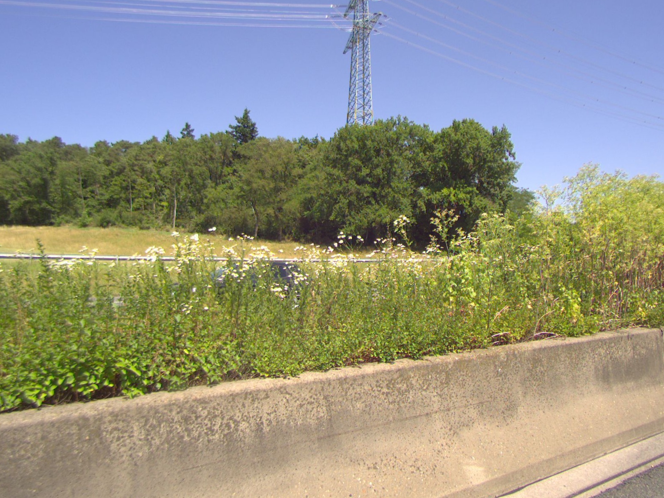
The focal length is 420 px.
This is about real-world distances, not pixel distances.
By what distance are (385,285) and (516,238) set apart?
1817mm

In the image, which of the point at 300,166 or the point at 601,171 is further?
the point at 300,166

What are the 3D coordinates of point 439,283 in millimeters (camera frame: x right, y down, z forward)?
(997, 307, 3899)

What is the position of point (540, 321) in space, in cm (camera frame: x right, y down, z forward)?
(189, 63, 383)

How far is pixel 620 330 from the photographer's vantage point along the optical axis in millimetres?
4065

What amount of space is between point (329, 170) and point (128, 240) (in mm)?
33439

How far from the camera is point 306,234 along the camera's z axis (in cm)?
7023

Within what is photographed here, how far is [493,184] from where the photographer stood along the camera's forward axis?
61161 millimetres

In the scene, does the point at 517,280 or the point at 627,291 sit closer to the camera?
the point at 517,280

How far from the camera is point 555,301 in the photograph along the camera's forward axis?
4.04 m

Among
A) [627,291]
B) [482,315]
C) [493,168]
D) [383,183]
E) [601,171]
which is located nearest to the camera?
[482,315]

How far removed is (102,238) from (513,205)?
6798 cm

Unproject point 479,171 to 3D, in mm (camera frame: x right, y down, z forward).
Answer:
(21915, -11038, 62792)

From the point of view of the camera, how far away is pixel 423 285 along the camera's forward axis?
4.42m

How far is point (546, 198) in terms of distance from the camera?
14.7 feet

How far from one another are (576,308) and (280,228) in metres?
72.5

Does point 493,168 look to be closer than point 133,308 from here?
No

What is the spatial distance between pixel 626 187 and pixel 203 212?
7920cm

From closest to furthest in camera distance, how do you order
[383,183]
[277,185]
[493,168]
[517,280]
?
[517,280] → [383,183] → [493,168] → [277,185]

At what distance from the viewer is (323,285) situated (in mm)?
3099

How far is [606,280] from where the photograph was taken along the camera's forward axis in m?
4.35

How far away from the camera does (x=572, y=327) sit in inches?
148

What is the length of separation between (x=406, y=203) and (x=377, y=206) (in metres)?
7.63
